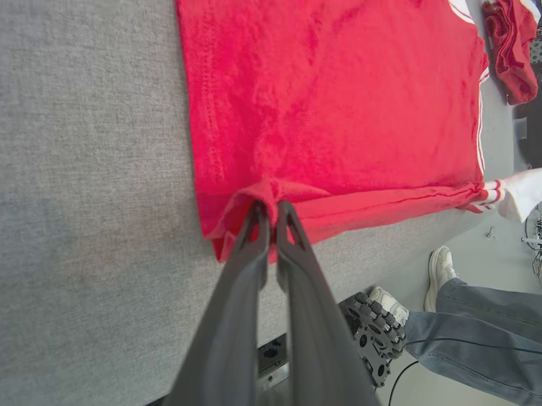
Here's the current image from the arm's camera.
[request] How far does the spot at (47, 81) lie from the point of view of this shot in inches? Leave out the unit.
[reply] 3.9
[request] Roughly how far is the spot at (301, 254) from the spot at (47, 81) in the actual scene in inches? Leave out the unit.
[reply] 4.5
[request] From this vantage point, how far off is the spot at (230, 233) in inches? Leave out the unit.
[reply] 5.2
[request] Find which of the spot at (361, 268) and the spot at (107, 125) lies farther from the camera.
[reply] spot at (361, 268)
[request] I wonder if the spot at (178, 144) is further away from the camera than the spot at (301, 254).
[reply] yes
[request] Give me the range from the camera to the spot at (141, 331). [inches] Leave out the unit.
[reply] 5.3
